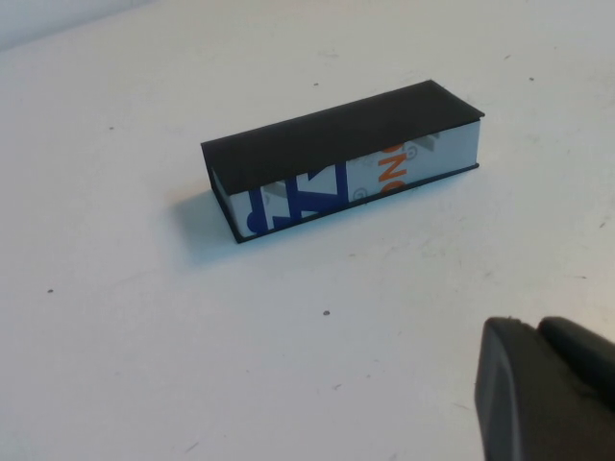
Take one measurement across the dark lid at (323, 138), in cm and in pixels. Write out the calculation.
Real size: about 16.3 cm
Opposite edges: (213, 169), (462, 101)
Apparent size = sqrt((462 - 213)^2 + (169 - 101)^2) = 258 px
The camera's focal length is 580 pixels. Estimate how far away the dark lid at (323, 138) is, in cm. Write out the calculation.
Depth = focal length * real size / apparent size = 580 * 16.3 / 258 = 36.6 cm
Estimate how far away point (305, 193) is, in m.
0.342
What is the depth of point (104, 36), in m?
0.642
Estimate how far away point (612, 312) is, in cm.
26.7
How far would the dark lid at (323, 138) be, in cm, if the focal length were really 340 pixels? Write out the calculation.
Depth = focal length * real size / apparent size = 340 * 16.3 / 258 = 21.5 cm
